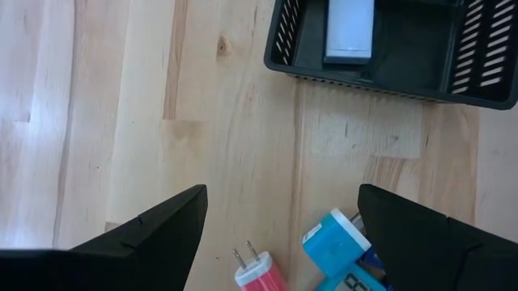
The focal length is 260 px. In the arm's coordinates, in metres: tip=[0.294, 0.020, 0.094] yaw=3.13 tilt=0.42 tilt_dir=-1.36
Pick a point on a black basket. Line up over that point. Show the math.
Black basket: at (443, 61)
Spot straight below the gripper: (287, 178)
Gap right in the picture ≈ 0.127 m
Gap up in the picture ≈ 0.095 m
Picture right, in the arm's axes = (cos(yaw), sin(yaw)) = (cos(3.13), sin(3.13)) = (-1.000, 0.012)
Picture up, in the arm's axes = (-sin(yaw), cos(yaw)) = (-0.012, -1.000)
Move = gap right · picture right + gap up · picture up = 0.127 · (-1.000, 0.012) + 0.095 · (-0.012, -1.000) = (-0.128, -0.093) m
Target = tip + move = (0.294, 0.020) + (-0.128, -0.093) = (0.166, -0.073) m
Distance to move = √((-0.128)² + (-0.093)²) = 0.158 m
Lined up already (within 0.02 m)? 0.158 ≥ 0.02, so no
